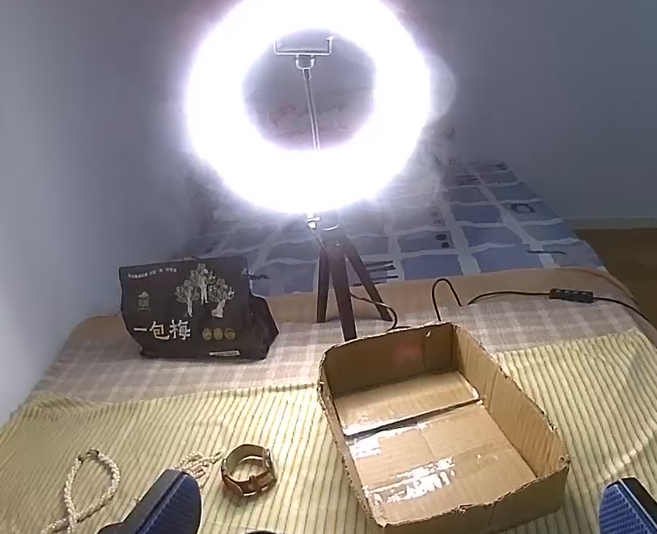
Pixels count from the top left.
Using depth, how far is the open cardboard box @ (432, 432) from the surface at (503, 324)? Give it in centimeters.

roughly 24.7 cm

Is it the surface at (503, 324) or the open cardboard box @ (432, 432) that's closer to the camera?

I'd say the open cardboard box @ (432, 432).

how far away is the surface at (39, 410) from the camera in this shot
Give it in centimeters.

It's about 61.4 cm away.

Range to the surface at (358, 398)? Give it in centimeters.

Its depth is about 53.5 cm.

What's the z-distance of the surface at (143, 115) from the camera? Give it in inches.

It's roughly 45.7 in from the lens.

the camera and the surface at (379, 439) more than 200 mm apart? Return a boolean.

true

